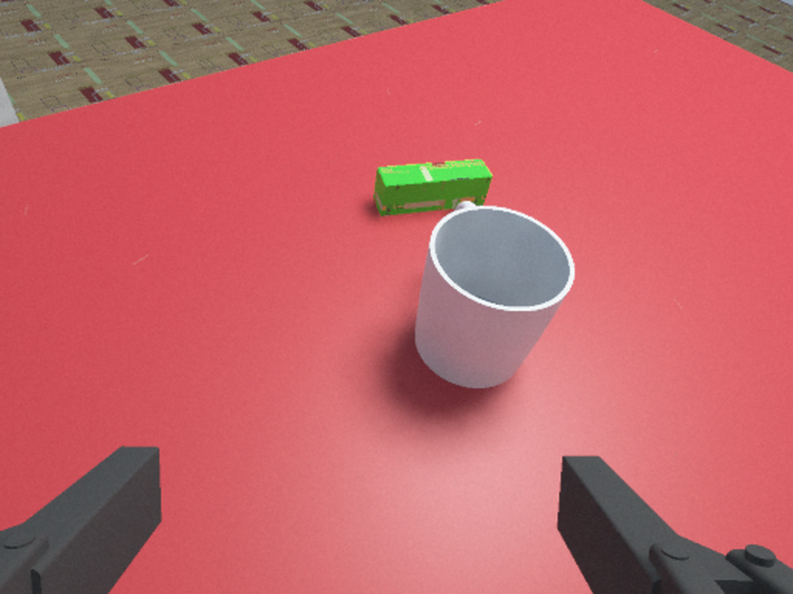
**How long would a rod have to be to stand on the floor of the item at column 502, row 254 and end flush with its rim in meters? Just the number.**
0.07

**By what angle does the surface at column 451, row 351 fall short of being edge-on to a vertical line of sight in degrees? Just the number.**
4

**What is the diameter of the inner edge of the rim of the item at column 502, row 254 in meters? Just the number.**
0.08

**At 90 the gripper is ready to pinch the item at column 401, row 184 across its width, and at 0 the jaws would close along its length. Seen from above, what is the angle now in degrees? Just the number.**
18

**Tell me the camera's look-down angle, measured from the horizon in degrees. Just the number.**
48

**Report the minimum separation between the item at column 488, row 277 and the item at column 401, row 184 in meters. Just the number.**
0.06

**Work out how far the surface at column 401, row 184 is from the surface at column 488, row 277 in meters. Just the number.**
0.10

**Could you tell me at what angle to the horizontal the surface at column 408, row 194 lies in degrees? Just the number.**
90

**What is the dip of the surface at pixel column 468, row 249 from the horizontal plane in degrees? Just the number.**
87

